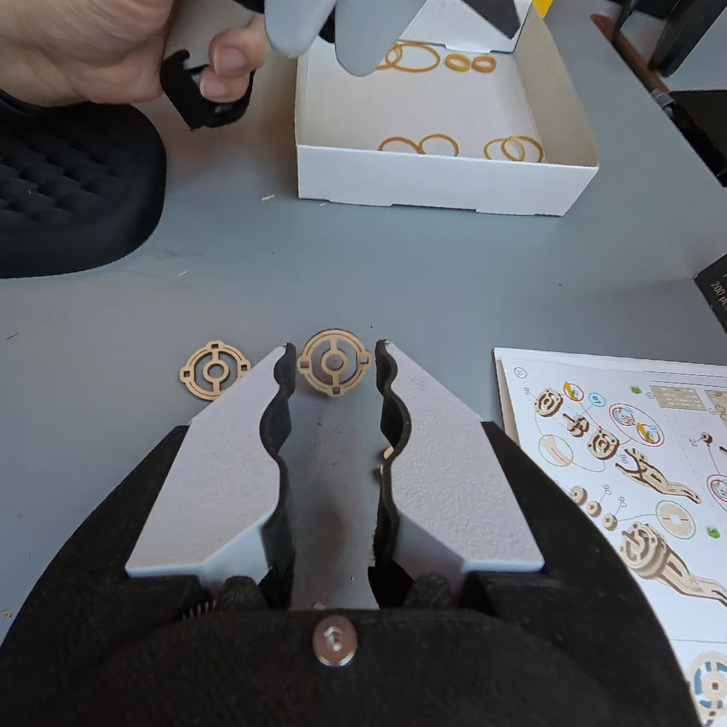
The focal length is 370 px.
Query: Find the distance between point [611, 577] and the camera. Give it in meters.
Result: 0.062m or so.
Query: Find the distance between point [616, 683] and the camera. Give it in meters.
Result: 0.050m or so.
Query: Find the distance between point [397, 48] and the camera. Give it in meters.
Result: 0.312m or so.
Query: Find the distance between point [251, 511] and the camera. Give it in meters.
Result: 0.070m or so.
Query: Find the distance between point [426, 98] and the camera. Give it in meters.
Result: 0.288m or so.
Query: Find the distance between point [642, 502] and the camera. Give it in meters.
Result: 0.159m or so.
